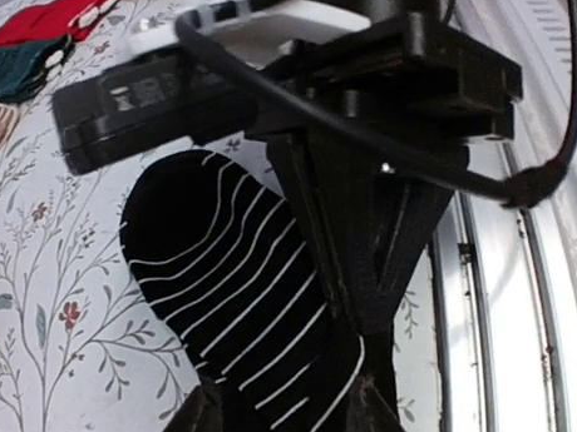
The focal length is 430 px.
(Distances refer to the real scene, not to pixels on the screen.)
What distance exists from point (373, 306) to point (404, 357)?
3.2 centimetres

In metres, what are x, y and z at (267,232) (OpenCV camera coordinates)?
(-0.009, 0.007, 0.196)

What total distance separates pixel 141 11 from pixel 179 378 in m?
0.347

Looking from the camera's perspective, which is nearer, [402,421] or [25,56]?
[402,421]

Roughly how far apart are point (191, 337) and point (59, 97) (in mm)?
123

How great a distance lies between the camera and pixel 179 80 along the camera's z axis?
3.92 inches

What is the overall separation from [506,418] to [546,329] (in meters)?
0.040

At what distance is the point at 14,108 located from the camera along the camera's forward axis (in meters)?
0.320

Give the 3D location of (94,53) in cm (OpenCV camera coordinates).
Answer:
(-18.1, -15.0, 35.0)

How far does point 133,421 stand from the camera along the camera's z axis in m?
0.172

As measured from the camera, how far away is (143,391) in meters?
0.179

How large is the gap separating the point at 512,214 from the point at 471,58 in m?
0.096

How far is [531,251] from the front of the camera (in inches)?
6.67

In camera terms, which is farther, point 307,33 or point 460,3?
point 460,3

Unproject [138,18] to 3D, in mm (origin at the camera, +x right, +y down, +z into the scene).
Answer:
(-145, -189, 364)

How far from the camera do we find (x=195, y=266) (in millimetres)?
202

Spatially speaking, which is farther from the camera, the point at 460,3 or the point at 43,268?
the point at 460,3

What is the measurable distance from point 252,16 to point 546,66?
204 millimetres

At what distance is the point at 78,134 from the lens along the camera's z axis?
9.0 centimetres

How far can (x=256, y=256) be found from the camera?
19.2cm

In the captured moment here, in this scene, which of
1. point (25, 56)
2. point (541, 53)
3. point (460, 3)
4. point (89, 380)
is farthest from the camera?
point (25, 56)

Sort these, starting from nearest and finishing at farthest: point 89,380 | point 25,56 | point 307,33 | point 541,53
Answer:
point 307,33 < point 89,380 < point 541,53 < point 25,56

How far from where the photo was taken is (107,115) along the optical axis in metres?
0.092
